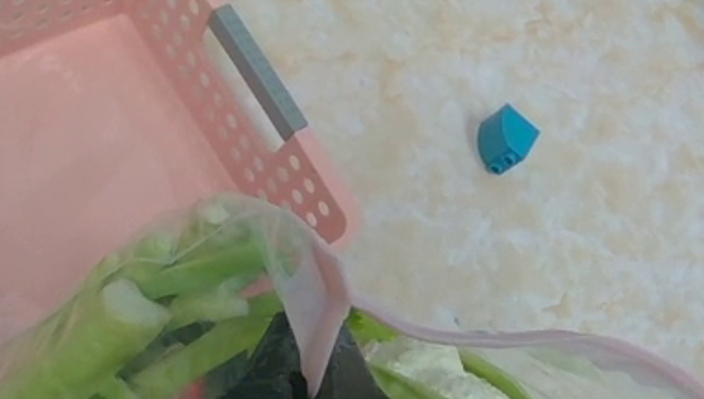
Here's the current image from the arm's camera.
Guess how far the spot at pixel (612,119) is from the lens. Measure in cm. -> 65.7 cm.
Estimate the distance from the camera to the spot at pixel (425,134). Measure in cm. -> Roughly 57.1 cm.
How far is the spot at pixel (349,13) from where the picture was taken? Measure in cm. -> The camera is 57.9 cm from the spot at pixel (349,13).
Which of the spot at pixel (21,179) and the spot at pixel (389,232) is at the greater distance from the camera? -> Probably the spot at pixel (389,232).
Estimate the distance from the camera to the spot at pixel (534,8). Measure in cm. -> 66.5 cm, roughly.
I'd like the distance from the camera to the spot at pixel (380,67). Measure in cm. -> The depth is 57.5 cm.
